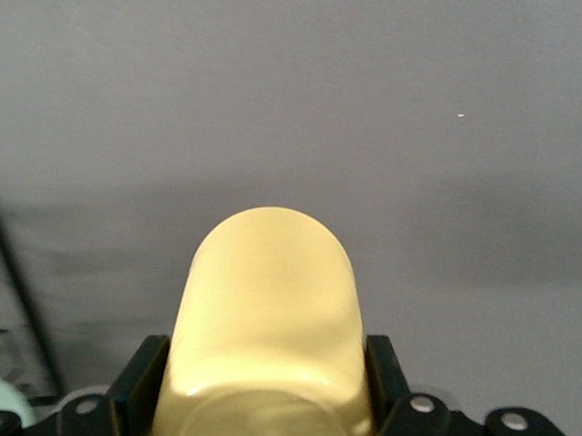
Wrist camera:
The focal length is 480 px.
The nearer to the camera, of the spot at x=510, y=67 and the yellow cup at x=267, y=353, is the yellow cup at x=267, y=353.
The Euclidean distance from the spot at x=479, y=239 to the yellow cup at x=267, y=353 measures 28.9 centimeters.
Looking through the camera, the spot at x=131, y=417 is about 12.6 centimeters away.
From the camera's viewpoint, the closer of the spot at x=403, y=349 and the spot at x=457, y=147 is the spot at x=457, y=147.
The 3D distance between the spot at x=510, y=67 and the spot at x=457, y=147 comes to 6.3 centimeters.
In this image, the depth of the spot at x=413, y=222 is roughly 36.4 centimeters.
